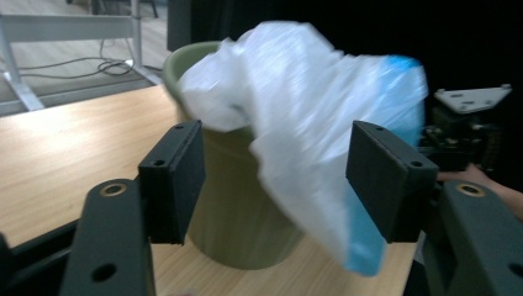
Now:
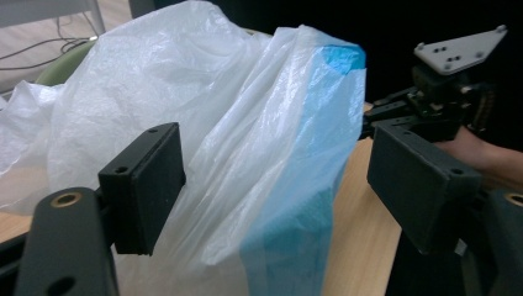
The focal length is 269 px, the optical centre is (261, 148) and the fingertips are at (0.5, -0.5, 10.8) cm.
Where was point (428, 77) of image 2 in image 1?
[447, 116]
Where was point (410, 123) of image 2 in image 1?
[428, 152]
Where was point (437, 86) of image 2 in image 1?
[454, 123]
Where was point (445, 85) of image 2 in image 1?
[461, 122]
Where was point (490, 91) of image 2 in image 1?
[497, 133]
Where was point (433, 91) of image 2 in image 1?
[450, 126]
